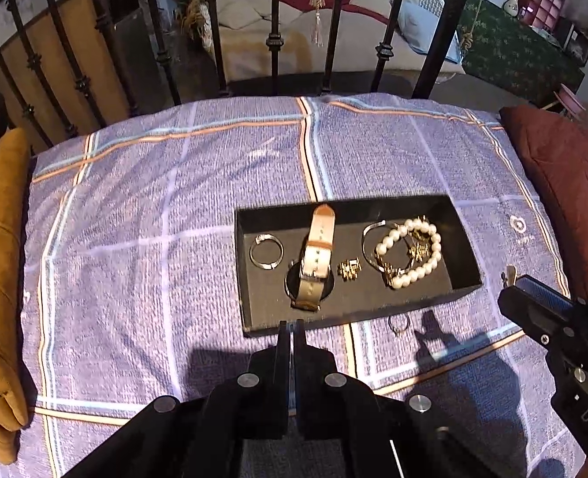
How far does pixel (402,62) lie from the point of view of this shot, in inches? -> About 33.4 in.
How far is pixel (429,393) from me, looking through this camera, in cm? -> About 17.9 cm.
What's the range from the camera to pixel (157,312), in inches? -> About 7.9 in.
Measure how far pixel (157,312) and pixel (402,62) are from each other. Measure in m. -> About 1.145 m.
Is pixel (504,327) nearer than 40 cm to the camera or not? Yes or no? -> Yes.
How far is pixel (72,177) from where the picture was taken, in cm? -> About 26.5 cm.
